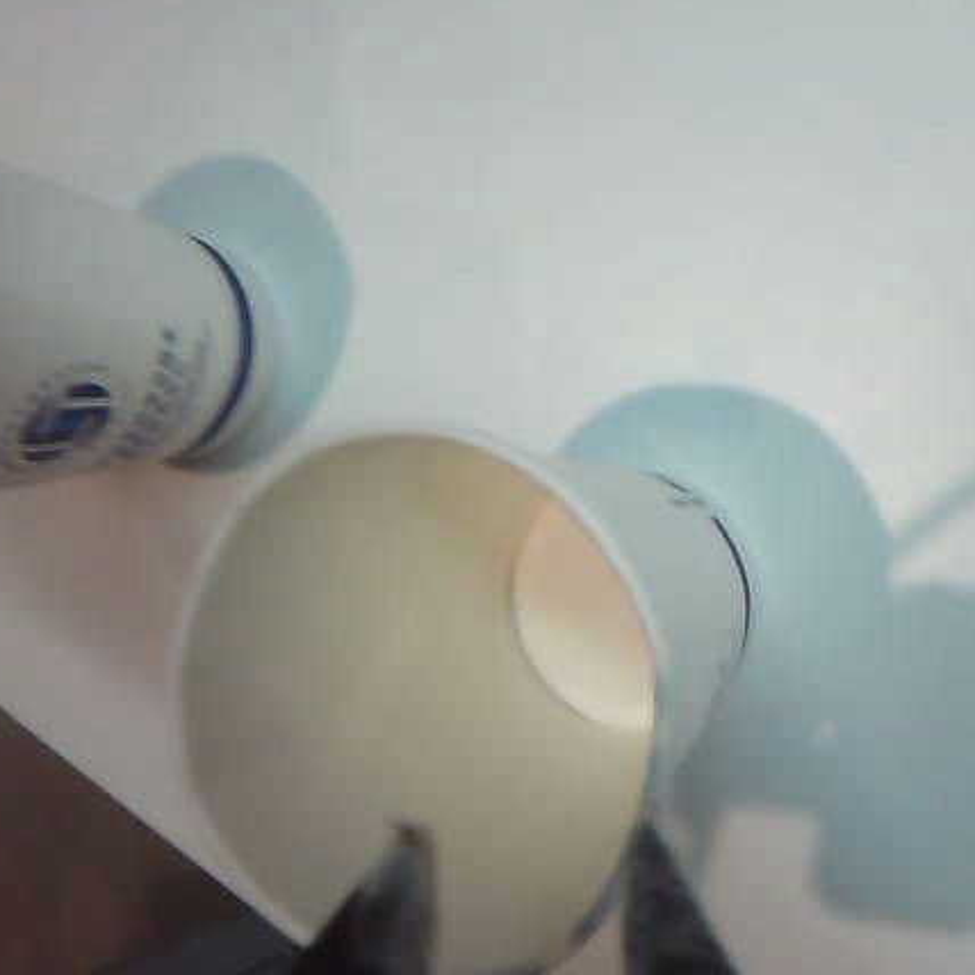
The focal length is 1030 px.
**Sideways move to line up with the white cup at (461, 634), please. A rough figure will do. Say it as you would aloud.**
three centimetres left

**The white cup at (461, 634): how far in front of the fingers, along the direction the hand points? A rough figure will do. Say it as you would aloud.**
nine centimetres

